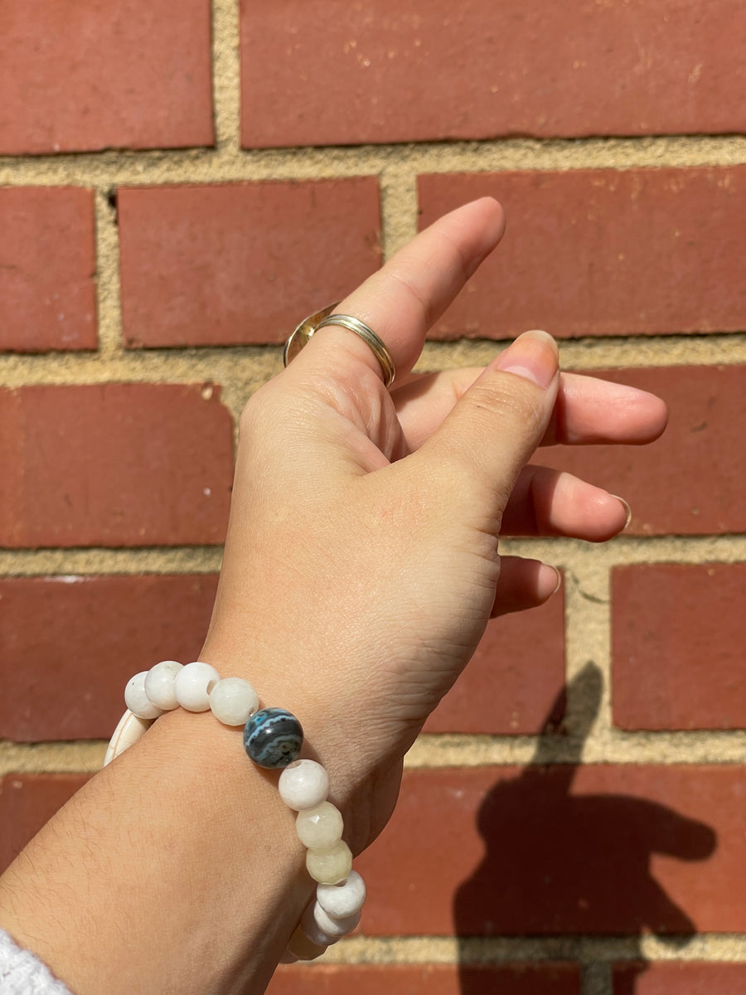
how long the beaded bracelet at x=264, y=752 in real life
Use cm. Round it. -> Around 6 centimeters, longest side.
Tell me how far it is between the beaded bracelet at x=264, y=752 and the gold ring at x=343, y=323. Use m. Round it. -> Close to 0.10 meters.
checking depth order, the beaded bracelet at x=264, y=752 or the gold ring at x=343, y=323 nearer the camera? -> It's the beaded bracelet.
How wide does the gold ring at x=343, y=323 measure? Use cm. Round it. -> The gold ring at x=343, y=323: about 2 centimeters.
